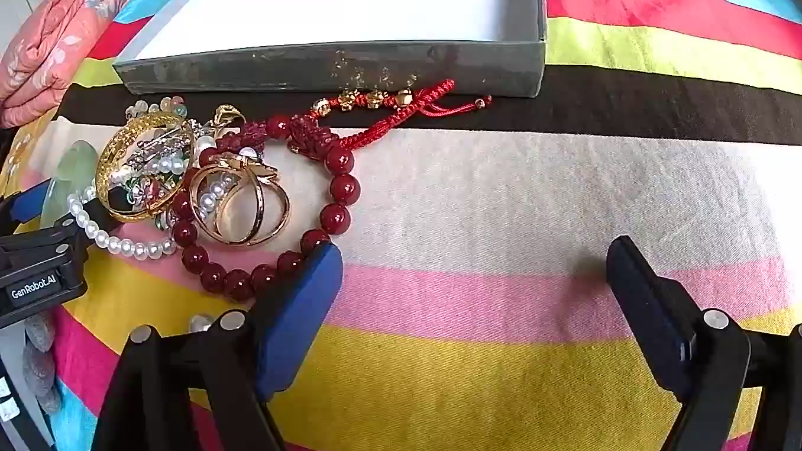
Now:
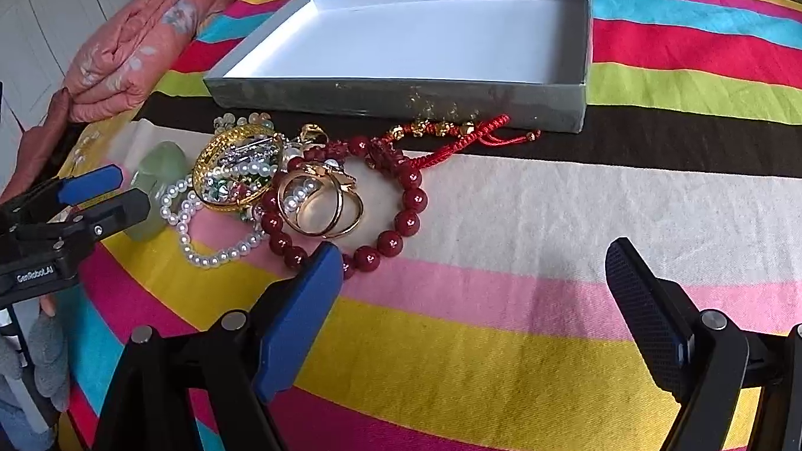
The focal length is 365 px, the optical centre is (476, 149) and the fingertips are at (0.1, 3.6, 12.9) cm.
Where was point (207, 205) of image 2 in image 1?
[116, 213]
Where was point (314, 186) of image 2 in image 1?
[233, 180]
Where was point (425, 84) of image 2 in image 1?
[354, 47]
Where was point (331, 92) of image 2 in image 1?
[248, 64]
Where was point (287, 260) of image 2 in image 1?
[204, 280]
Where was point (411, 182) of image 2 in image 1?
[341, 167]
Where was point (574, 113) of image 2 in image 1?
[530, 74]
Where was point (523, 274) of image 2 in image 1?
[489, 273]
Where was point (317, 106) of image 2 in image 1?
[234, 83]
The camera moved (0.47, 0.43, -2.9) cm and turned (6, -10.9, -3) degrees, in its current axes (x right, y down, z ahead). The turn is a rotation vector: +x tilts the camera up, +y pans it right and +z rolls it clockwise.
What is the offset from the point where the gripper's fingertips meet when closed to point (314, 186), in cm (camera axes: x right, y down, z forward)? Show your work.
Same point in image 1: (233, 180)
Lens distortion: large, but it mostly cancels out here
With the camera's turn undone = (233, 180) rotated by (-6, 10.9, 3) degrees = (319, 204)
Shift in y = 204 - 186 = 18 px
Pixels from centre = 204 - 149 = 55 px
Depth = (focal length * move down - pixels from centre * move ahead) / shift = (365 * 0.43 - 55 * (-2.9)) / 18 = (156.95 - (-159.5)) / 18 = 316.45 / 18 = 17.6 cm
Right of the camera ~ -8.4 cm
Down from the camera ~ 1.9 cm
Offset = (right, down, depth) - fingertips = (-8.4, 1.9, 17.6) - (0.1, 3.6, 12.9) = (-8.5, -1.7, 4.7) cm
Between the fingers? no
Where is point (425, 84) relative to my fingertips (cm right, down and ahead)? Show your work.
Same point in image 1: (354, 47)
Lens distortion: small
With the camera's turn undone = (354, 47) rotated by (-6, 10.9, 3) degrees = (433, 87)
Shift in x = 433 - 425 = 8 px, too small to triangulate
Estimated depth ~ 18.4 cm
Right of the camera = (x - centre x) * depth / focal length = (425 - 476) * 18.4 / 365 = -2.6 cm
Down from the camera = (y - centre y) * depth / focal length = (84 - 149) * 18.4 / 365 = -3.3 cm
Offset = (right, down, depth) - fingertips = (-2.6, -3.3, 18.4) - (0.1, 3.6, 12.9) = (-2.7, -6.9, 5.5) cm
Between the fingers? no
